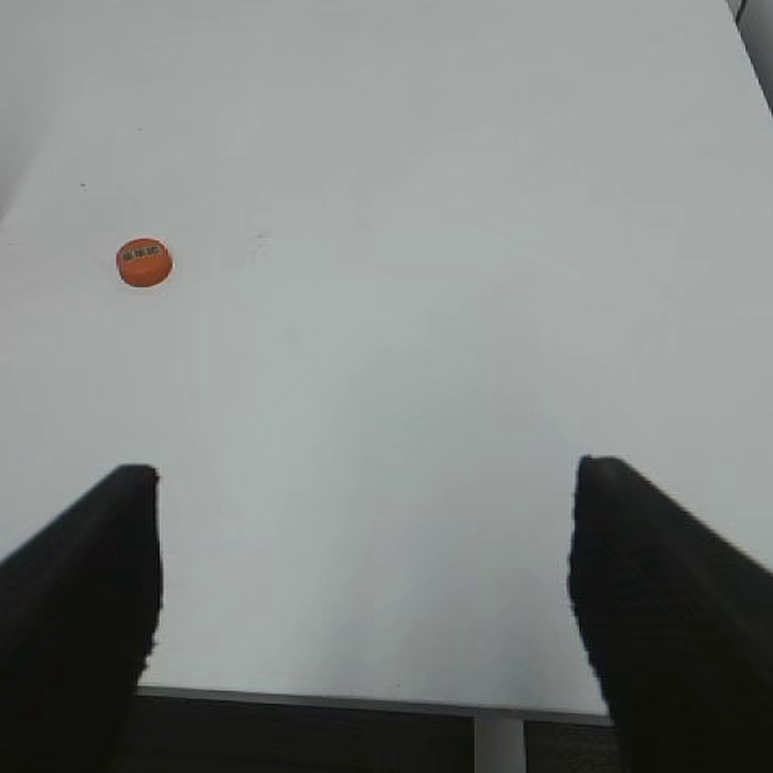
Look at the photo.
Edge to edge, the orange cap spans 3.0 centimeters.
The depth of the orange cap is 45.3 centimeters.
